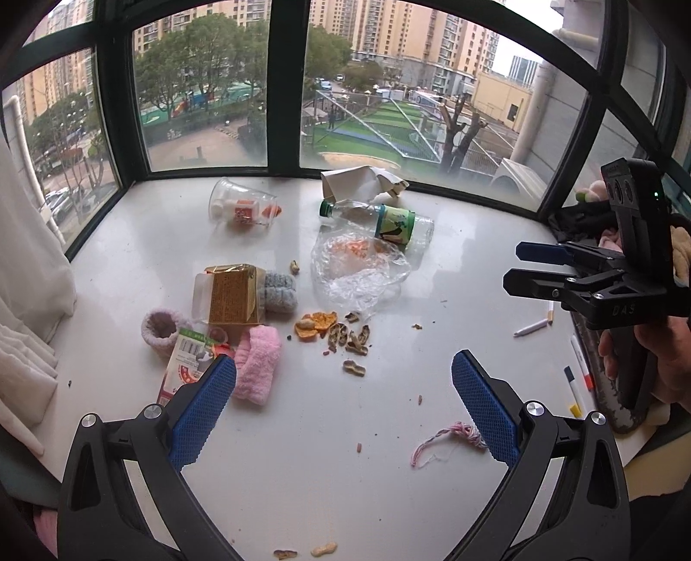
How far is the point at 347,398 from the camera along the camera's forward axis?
31.5 cm

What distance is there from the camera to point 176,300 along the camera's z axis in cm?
37.6

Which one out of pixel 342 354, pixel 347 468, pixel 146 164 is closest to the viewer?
pixel 347 468

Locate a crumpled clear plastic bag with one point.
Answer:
(358, 269)

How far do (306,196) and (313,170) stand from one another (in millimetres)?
108

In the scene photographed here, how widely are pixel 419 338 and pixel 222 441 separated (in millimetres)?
313

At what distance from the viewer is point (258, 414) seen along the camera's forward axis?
286mm

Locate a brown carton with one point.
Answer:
(233, 297)

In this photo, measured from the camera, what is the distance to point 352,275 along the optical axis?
0.44 meters

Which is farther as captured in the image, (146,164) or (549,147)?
(146,164)

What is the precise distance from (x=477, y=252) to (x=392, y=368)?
0.35m

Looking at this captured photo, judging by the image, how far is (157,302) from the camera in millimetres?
367

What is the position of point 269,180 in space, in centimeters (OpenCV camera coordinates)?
(-19.1, -25.7, 63.2)

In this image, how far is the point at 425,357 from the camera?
0.36 m

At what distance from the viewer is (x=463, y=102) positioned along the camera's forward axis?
0.49 metres

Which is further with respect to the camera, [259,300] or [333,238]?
[333,238]

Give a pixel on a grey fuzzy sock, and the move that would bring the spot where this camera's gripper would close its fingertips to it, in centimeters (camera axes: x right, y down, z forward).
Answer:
[279,292], offset (-9.0, -1.8, 23.6)

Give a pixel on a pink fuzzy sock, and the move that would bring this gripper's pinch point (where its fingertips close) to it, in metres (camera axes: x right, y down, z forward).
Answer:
[256, 367], offset (-0.101, 0.066, 0.155)

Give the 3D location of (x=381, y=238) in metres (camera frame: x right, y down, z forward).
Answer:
(0.075, -0.081, 0.507)

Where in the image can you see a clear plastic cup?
(239,206)

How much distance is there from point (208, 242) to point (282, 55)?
433mm

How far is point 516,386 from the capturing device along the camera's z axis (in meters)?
0.34
